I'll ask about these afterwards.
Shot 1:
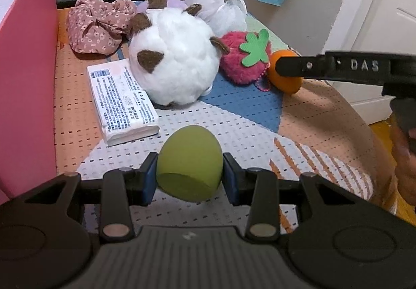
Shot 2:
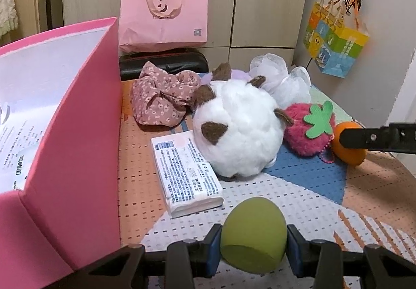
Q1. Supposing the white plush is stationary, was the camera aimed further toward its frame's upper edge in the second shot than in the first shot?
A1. yes

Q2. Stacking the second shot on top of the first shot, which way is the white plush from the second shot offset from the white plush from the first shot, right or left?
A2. right

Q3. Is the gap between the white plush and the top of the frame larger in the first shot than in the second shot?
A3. no

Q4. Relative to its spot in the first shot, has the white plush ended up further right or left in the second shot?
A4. right

